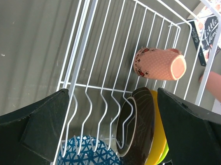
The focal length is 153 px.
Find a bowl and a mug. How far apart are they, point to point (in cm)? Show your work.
Bowl: at (86, 153), depth ≈ 29.6 cm
Mug: at (160, 64), depth ≈ 27.8 cm
Gap across the image ≈ 22.2 cm
Depth gap = 29.6 - 27.8 = 1.8 cm
Straight-line distance = √(gap across the image² + depth gap²) = √(22.2² + 1.8²) = 22.3 cm
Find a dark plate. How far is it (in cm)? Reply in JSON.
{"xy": [138, 125], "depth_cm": 24.0}
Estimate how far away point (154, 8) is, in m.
0.364
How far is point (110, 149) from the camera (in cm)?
29.5
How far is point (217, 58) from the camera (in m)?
0.607
